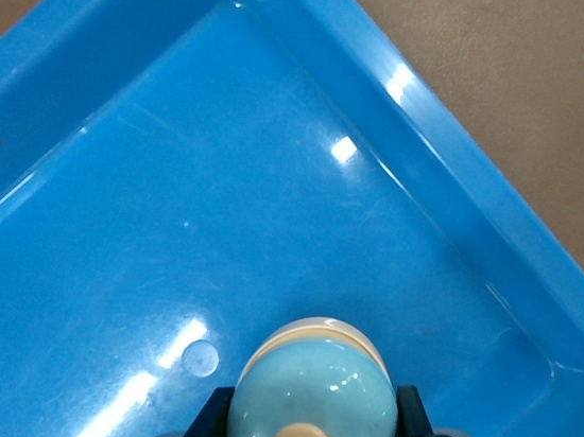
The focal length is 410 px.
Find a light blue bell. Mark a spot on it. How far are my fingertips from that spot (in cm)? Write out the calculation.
Where the fingertips would meet: at (315, 403), depth ≈ 16.4 cm
Light blue bell: at (314, 417), depth ≈ 12.8 cm
Forward = object depth − fingertip depth = 12.8 − 16.4 = -3.6 cm
Right of the fingertips ≈ 0.2 cm
Down from the fingertips ≈ -0.9 cm
Total distance = √(forward² + right² + down²) = √((-3.6)² + 0.2² + (-0.9)²) = 3.7 cm
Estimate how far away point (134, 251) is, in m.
0.175
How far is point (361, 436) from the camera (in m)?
0.130
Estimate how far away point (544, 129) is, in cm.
17.7
